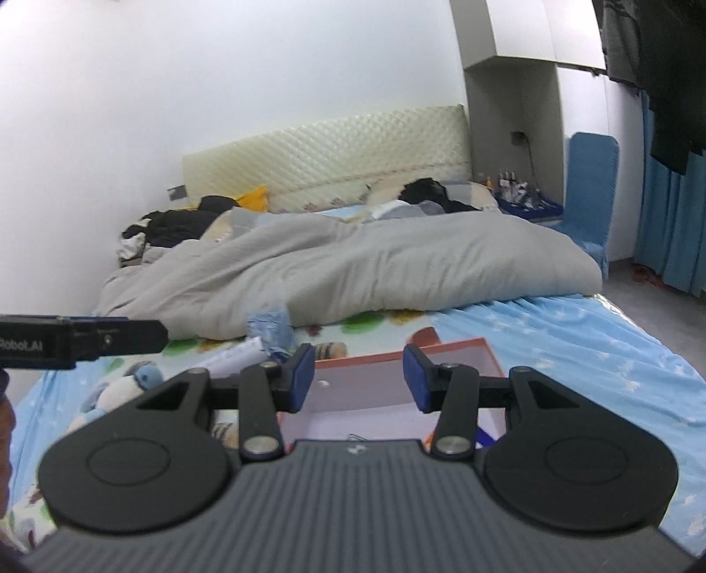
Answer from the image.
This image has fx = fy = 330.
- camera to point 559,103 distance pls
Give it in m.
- 1.306 m
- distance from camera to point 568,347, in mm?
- 541 mm
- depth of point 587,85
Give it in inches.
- 48.4 in
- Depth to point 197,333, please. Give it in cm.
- 76.9 cm
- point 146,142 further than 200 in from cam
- nope
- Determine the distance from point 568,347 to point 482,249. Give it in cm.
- 34.3 cm
